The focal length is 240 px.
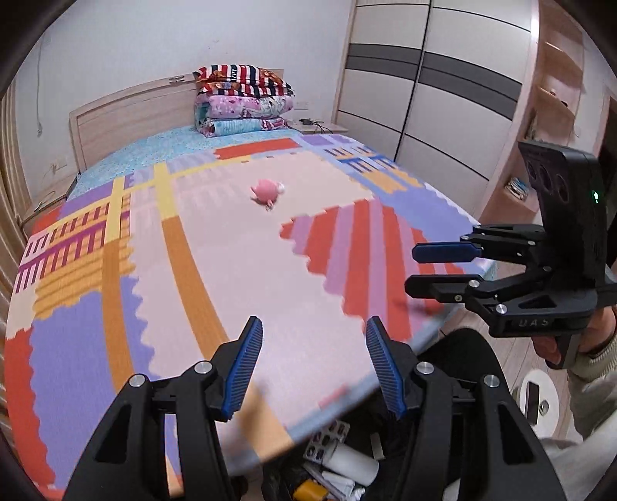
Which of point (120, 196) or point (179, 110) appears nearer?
point (120, 196)

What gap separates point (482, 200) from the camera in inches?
51.32

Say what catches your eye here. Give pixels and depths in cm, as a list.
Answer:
- colourful foam puzzle mat [231,270]: 21.9 cm
- blister pack [328,437]: 33.0 cm
- black-lined trash bin [339,463]: 29.4 cm

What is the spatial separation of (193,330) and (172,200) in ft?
0.68

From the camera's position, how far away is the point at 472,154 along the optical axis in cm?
125.4

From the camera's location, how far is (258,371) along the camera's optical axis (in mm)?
158

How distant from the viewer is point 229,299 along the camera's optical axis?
197mm

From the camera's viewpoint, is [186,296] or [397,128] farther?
[397,128]

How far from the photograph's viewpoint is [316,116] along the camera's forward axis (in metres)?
2.04

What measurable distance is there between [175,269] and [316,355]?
0.520 feet

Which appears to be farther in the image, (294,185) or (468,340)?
(468,340)

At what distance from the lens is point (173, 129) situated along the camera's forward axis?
4.533ft

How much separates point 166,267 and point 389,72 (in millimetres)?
2175

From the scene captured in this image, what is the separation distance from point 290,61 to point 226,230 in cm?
211.1

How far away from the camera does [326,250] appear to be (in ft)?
0.84

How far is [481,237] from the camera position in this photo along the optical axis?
0.531 feet

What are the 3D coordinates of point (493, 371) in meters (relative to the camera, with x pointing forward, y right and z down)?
(0.320, 0.340, 0.205)

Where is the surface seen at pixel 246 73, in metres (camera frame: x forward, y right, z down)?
(1.128, -0.447, -1.251)
